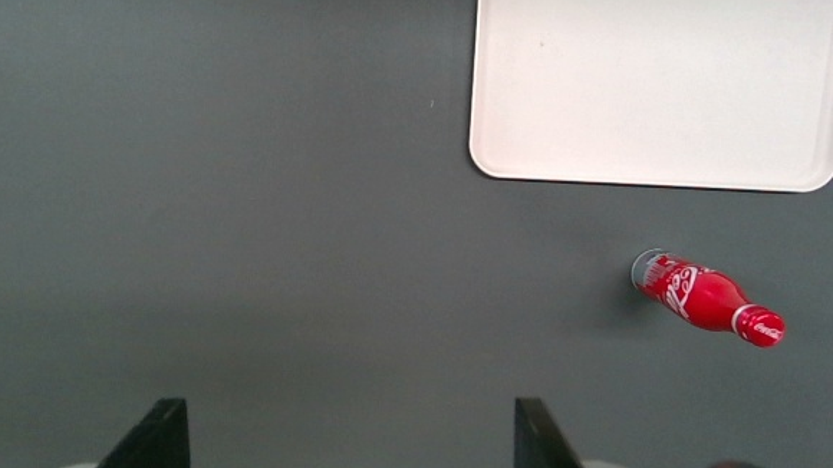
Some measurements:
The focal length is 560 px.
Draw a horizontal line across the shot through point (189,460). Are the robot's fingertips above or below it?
above
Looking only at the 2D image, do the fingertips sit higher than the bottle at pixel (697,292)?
no
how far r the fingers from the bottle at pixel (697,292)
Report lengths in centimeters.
42.2
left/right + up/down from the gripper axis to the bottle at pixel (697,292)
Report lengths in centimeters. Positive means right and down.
(27.9, 5.1)
